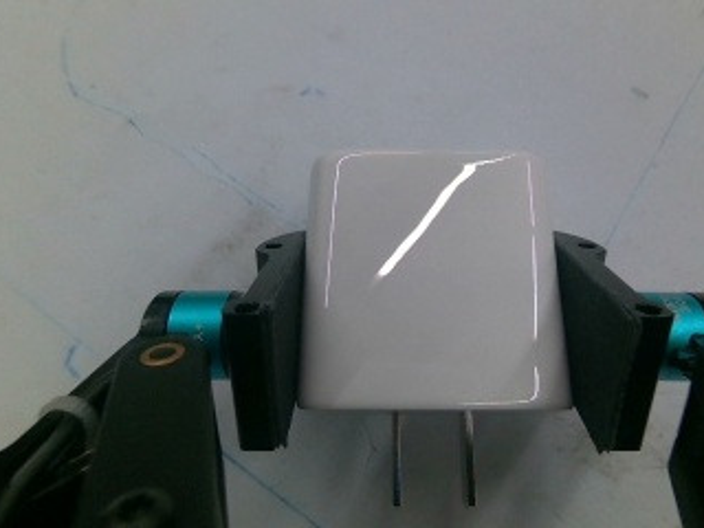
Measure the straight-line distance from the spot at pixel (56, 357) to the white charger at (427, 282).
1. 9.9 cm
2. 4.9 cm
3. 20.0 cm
1
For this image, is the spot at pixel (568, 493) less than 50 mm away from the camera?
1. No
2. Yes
1
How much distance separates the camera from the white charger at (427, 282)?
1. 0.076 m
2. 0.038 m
1
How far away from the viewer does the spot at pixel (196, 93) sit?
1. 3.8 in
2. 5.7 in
2
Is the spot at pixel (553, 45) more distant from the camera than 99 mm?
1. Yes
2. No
1
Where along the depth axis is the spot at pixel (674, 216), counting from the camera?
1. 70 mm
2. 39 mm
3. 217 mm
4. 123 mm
4
